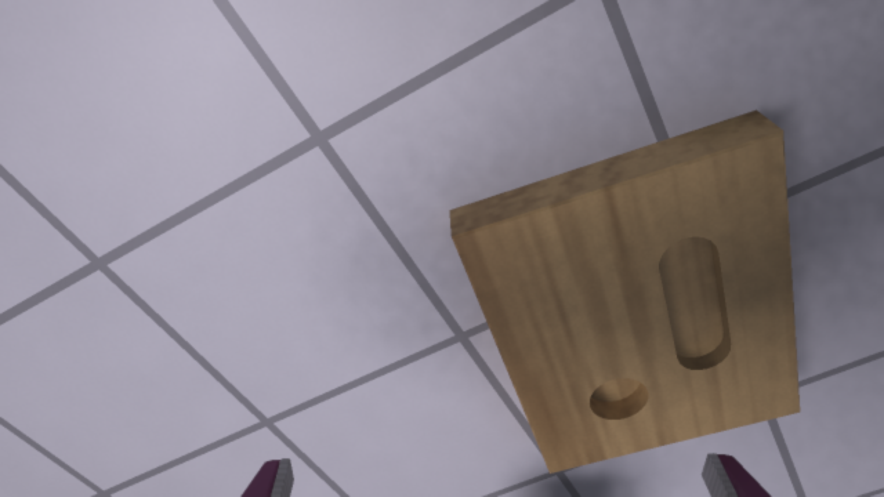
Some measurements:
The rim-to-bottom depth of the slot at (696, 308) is 0.4 cm.
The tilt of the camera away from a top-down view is 33 degrees.
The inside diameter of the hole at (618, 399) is 1.4 cm.
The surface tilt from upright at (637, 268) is 90 degrees.
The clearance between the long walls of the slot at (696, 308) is 1.2 cm.
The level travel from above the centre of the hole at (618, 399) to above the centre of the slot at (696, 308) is 2.9 cm.
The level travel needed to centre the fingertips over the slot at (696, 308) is 4.5 cm.
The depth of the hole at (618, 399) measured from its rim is 0.6 cm.
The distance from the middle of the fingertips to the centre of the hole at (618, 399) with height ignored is 3.7 cm.
